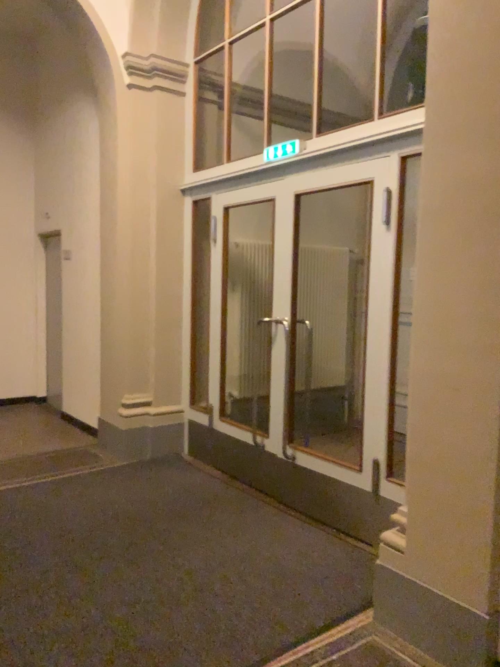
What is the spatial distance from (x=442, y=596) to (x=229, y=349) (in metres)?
2.57

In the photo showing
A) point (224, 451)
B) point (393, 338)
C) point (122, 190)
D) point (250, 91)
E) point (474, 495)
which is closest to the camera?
point (474, 495)

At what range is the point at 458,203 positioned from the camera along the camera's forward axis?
2086 millimetres

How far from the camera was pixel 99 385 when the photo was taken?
4844mm

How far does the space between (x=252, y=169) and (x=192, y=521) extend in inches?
93.7

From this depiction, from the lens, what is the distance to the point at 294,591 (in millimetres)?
2680

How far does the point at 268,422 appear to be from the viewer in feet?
12.8

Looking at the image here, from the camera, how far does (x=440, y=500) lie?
219cm

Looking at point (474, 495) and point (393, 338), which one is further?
point (393, 338)

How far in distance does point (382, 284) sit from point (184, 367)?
2.23 meters

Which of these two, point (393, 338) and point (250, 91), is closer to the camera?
point (393, 338)

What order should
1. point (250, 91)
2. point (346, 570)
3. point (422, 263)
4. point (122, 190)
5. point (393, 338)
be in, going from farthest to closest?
1. point (122, 190)
2. point (250, 91)
3. point (393, 338)
4. point (346, 570)
5. point (422, 263)

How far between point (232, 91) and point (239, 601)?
3434 millimetres

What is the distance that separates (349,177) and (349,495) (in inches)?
73.4

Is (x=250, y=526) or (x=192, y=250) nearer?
(x=250, y=526)

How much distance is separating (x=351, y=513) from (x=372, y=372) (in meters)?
0.87

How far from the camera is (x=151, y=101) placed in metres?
4.53

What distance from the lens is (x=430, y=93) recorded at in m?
2.19

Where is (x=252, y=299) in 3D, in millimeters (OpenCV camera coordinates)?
(28, -201, 4242)

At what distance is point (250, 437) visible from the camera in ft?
13.5

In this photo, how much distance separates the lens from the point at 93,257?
4809mm

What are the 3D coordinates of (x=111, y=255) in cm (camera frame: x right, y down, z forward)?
(-116, -60, 472)

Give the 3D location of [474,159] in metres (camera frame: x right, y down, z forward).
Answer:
(0.82, -0.61, 2.03)
